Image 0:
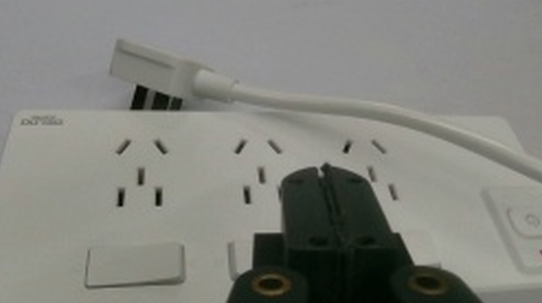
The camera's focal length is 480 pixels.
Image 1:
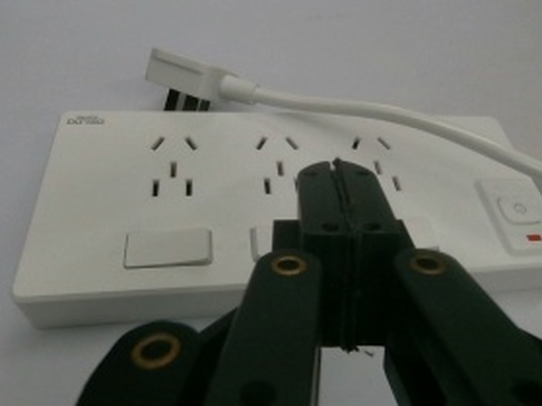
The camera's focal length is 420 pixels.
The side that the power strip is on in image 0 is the left.
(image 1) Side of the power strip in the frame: left.
